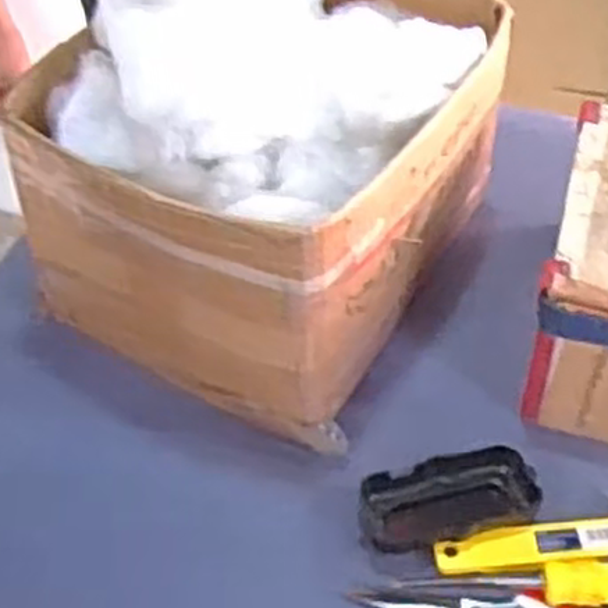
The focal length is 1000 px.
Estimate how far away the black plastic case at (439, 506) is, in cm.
63.0
